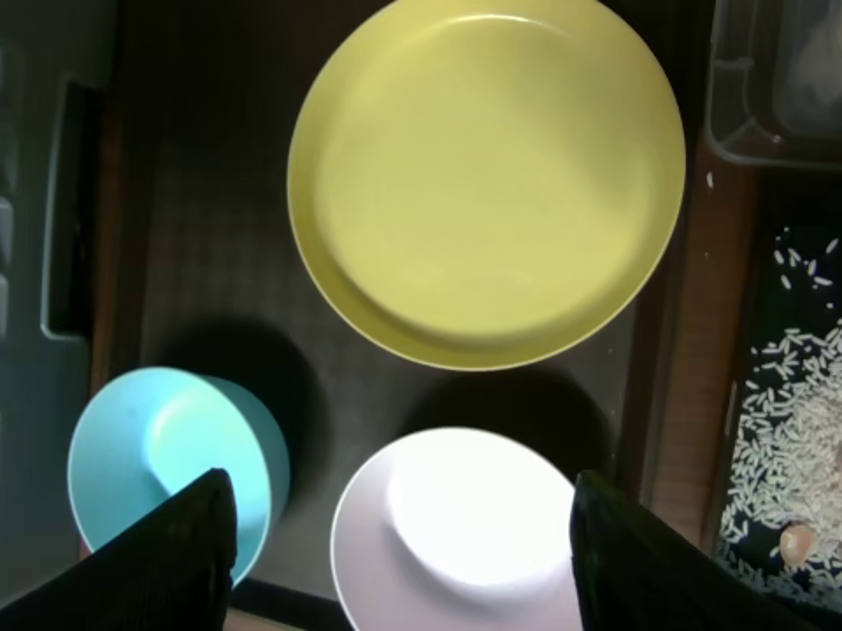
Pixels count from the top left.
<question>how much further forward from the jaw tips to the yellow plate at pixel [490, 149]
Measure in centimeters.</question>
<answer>21.6 cm</answer>
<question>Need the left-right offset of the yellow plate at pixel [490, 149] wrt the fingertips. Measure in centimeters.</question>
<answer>Right 4.5 cm</answer>
